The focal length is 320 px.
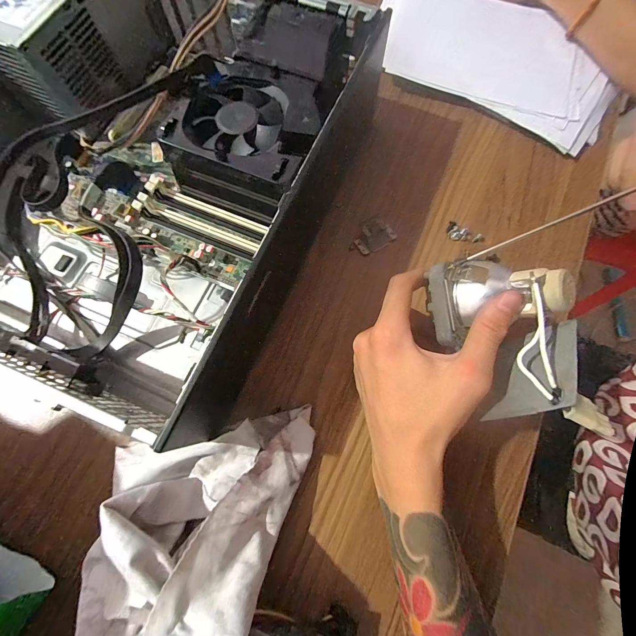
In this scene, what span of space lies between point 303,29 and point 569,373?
1.075 ft

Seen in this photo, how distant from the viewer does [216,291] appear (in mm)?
293

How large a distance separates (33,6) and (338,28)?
10.04 inches

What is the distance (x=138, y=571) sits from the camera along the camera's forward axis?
6.93 inches

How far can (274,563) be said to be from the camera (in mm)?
235

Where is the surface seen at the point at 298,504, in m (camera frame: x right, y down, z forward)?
(-0.015, 0.144, 0.247)

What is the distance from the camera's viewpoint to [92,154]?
0.319 meters

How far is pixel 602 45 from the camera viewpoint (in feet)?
1.144

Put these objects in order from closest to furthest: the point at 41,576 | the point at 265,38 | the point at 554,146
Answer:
the point at 41,576 < the point at 265,38 < the point at 554,146

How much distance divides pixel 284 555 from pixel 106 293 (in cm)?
25.4

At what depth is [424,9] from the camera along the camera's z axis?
0.392 meters

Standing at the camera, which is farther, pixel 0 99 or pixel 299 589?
pixel 0 99

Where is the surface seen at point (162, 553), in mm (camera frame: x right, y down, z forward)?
(-93, 140, 190)

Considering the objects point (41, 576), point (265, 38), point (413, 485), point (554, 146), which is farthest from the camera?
point (554, 146)

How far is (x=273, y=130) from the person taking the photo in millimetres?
259

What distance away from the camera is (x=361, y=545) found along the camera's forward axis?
0.246 metres

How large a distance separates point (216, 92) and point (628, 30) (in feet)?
1.392

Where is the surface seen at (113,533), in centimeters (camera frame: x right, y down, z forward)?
(-11.8, 12.4, 18.3)

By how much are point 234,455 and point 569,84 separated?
523 millimetres

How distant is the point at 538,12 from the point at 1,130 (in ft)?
1.940

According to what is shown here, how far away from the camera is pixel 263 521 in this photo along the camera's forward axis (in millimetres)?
218

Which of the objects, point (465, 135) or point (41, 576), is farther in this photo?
point (465, 135)

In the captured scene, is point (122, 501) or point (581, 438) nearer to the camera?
point (122, 501)
